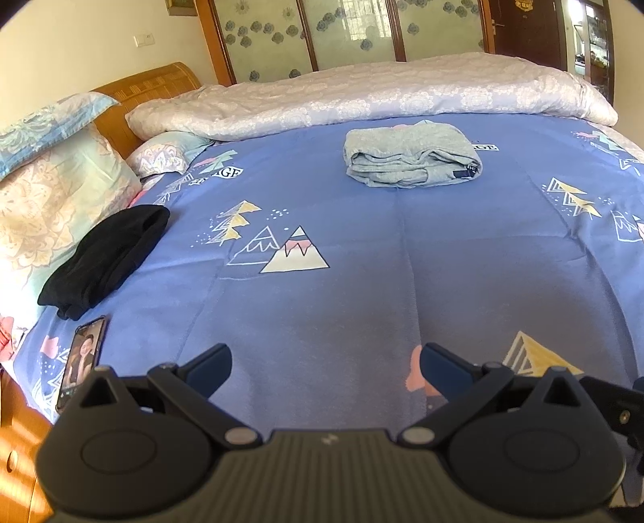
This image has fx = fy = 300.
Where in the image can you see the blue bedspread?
[362, 290]

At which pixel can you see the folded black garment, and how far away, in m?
[107, 257], 0.436 m

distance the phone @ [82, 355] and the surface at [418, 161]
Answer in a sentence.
The phone @ [82, 355] and the surface at [418, 161] sit about 0.606 m from each other.

